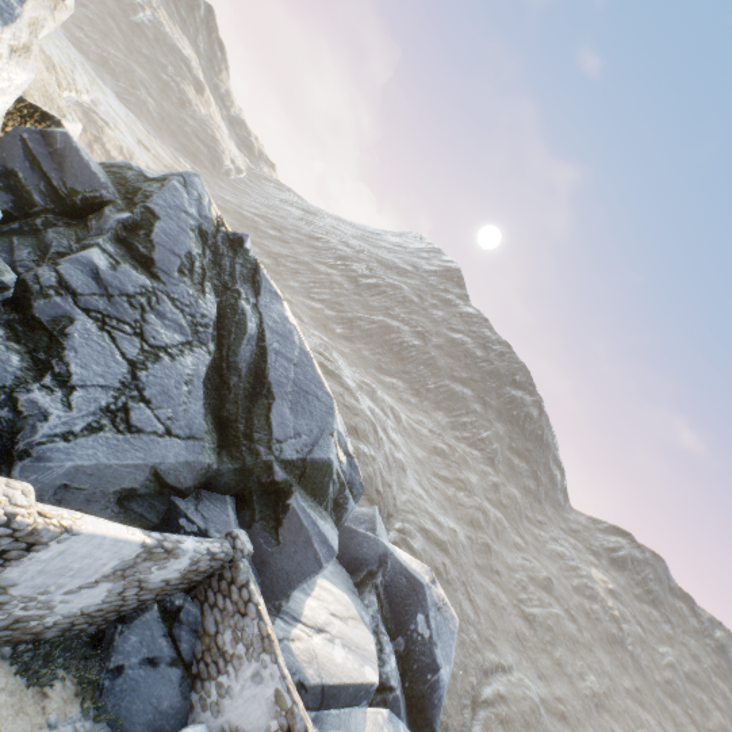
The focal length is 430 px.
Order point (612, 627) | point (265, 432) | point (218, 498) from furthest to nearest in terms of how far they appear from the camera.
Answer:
point (612, 627) → point (265, 432) → point (218, 498)

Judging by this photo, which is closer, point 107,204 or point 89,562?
point 89,562

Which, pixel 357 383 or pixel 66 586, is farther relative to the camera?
pixel 357 383

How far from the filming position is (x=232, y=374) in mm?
14172

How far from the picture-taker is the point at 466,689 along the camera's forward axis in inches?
1198

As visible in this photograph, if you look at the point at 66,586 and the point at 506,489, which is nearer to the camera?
the point at 66,586

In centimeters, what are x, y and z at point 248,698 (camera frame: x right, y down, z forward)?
(-251, 716, 964)

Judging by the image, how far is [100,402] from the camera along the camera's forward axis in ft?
32.9

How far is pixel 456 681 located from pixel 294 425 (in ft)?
85.5

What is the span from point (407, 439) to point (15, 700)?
5391 cm

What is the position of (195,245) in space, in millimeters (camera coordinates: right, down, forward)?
(-5607, -4001, 14606)

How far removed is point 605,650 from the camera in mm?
58604

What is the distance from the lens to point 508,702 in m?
33.8

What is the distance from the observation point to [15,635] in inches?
320

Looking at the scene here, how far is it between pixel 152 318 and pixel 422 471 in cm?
4841

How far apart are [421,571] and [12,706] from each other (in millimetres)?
14600

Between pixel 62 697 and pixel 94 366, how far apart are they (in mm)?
6439

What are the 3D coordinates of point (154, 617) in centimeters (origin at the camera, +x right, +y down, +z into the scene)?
(-470, 563, 1012)

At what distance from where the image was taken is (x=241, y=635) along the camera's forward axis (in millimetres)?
10166

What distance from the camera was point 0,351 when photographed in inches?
371

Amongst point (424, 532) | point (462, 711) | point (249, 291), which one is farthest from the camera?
point (424, 532)

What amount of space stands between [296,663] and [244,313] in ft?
34.3

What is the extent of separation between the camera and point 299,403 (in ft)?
50.6
